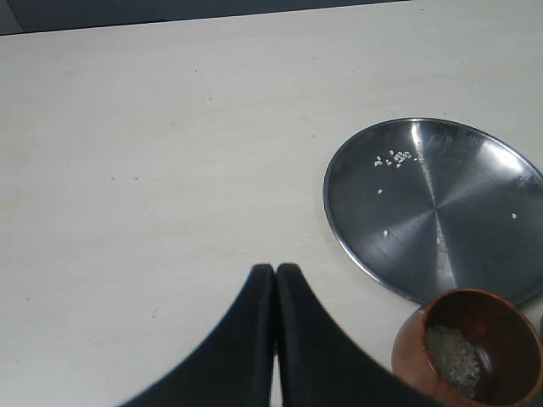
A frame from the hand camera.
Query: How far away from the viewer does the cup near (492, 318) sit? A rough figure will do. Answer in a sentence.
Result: In this image, the depth of the cup near (492, 318) is roughly 260 millimetres.
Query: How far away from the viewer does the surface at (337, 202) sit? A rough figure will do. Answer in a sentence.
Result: In this image, the depth of the surface at (337, 202) is roughly 371 millimetres.
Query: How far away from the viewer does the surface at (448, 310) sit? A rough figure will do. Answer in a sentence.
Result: In this image, the depth of the surface at (448, 310) is roughly 268 millimetres.
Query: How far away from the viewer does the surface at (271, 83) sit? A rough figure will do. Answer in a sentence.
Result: In this image, the depth of the surface at (271, 83) is roughly 483 millimetres.
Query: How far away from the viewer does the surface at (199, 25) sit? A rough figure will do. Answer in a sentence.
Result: In this image, the depth of the surface at (199, 25) is roughly 553 millimetres.
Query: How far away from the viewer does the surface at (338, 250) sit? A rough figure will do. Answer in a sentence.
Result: In this image, the depth of the surface at (338, 250) is roughly 352 millimetres.
